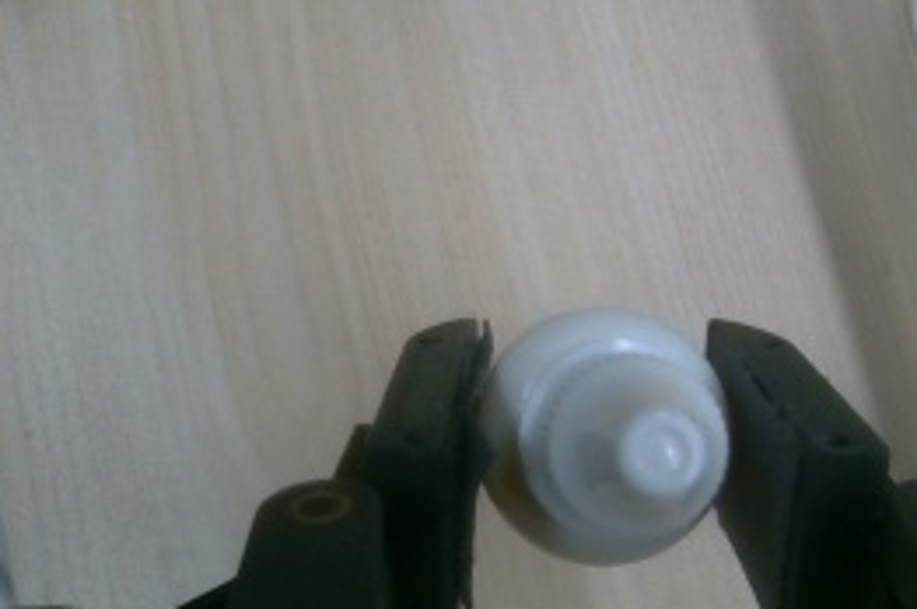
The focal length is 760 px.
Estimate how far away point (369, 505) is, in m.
0.070
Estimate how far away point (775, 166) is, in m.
0.164
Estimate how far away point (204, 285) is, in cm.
15.6
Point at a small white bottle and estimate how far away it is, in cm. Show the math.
Position in the image: (600, 404)
Opposite edges: (603, 309), (603, 561)
Size in the image = 561 - 309 = 252 px
Real size: about 2.8 cm
Distance from the camera = focal length * real size / size in the image = 760 * 2.8 / 252 = 8.4 cm
